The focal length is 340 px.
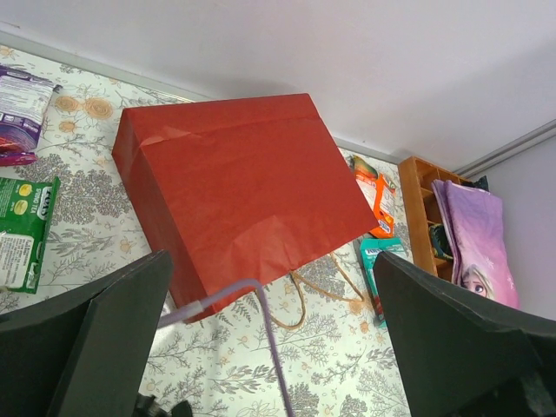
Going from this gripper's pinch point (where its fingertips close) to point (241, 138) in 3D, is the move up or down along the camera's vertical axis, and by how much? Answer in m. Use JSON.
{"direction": "up", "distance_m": 0.121}

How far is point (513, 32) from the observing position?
0.547m

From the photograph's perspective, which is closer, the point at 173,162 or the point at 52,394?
the point at 52,394

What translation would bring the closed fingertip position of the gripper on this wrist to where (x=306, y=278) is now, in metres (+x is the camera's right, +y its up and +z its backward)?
(0.048, -0.093, -0.429)

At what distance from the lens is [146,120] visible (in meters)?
0.405

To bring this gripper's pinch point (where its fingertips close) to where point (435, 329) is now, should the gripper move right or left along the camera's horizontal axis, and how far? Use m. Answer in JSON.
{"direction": "right", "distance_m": 0.047}

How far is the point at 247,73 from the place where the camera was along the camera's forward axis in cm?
58.9

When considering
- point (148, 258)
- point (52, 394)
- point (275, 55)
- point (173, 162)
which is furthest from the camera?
point (275, 55)

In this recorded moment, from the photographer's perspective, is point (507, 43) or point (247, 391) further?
point (507, 43)

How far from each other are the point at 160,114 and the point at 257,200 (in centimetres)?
16.0

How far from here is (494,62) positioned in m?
0.602

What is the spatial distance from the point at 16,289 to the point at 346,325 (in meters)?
0.471

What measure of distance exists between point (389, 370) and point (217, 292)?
1.282 ft

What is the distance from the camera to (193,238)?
37.9cm

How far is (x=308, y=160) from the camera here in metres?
0.514

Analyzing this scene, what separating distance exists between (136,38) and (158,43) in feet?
0.104

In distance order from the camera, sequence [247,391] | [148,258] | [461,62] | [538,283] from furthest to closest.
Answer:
[538,283], [461,62], [247,391], [148,258]

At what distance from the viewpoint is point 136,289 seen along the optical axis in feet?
0.371

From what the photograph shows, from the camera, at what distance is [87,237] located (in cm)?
43.2

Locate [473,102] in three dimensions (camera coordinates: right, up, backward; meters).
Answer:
(0.407, 0.233, -0.705)

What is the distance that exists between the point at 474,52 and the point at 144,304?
67.5cm

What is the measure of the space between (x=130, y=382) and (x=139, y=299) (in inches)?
1.04

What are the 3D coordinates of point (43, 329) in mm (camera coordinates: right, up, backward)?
(-49, -24, -69)

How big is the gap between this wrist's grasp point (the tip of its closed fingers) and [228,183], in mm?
286

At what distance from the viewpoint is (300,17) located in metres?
0.497

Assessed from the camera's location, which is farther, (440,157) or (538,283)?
(440,157)

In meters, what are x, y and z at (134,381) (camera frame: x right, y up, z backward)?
(-0.048, -0.056, -0.111)
